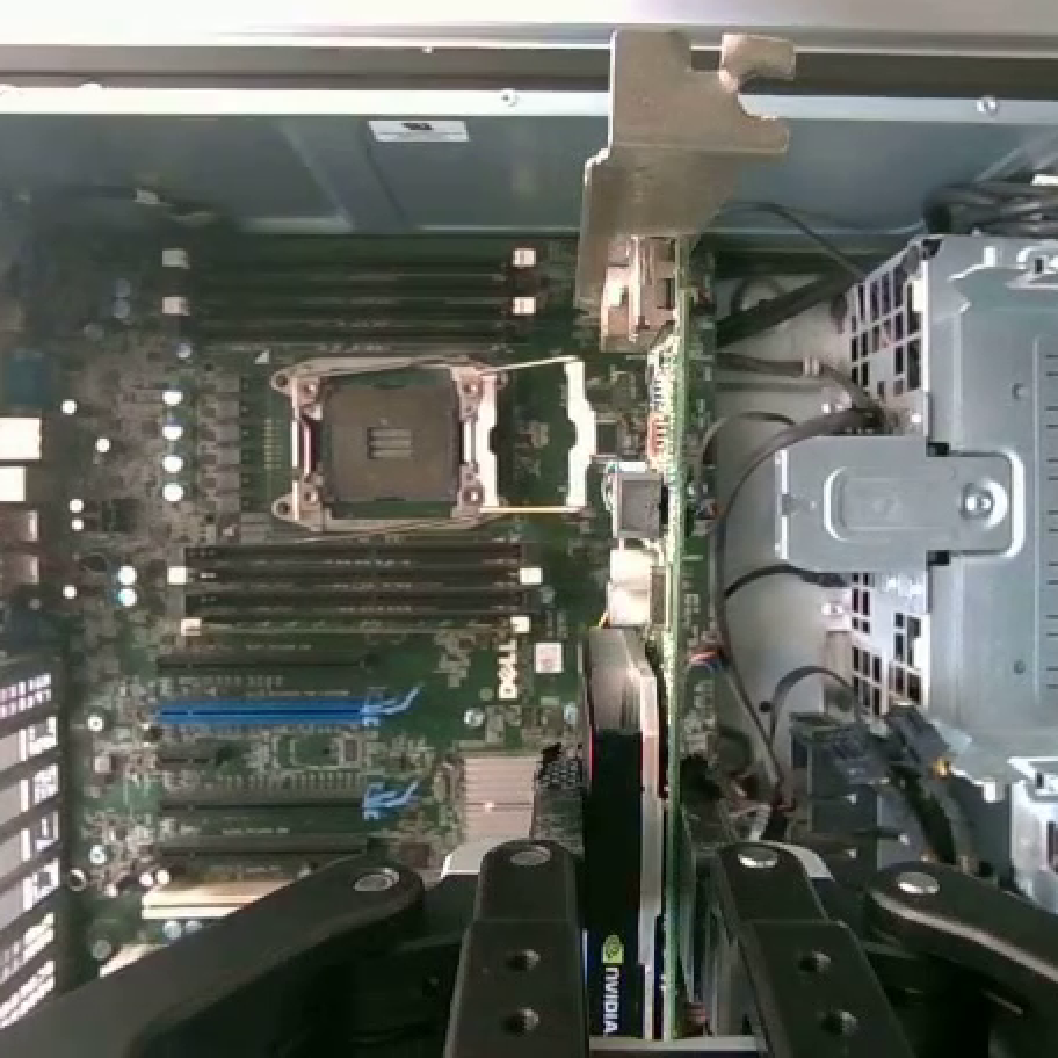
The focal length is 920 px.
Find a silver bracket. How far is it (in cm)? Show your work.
Location: (871, 502)
Edges: (780, 504), (1012, 504)
Span in the image = 1012 - 780 = 232 px
Physical span: about 8.5 cm
Depth = focal length * physical span / span in the image = 920 * 8.5 / 232 = 33.7 cm
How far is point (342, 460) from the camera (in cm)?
39.8
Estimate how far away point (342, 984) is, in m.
0.091
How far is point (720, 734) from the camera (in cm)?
41.3
